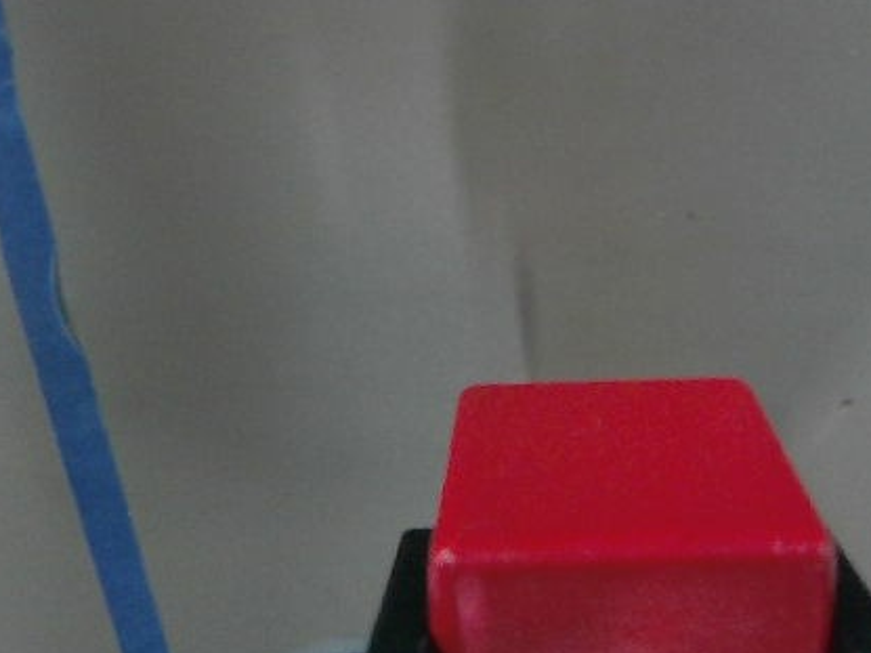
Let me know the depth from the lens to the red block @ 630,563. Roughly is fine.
119 millimetres from the camera.
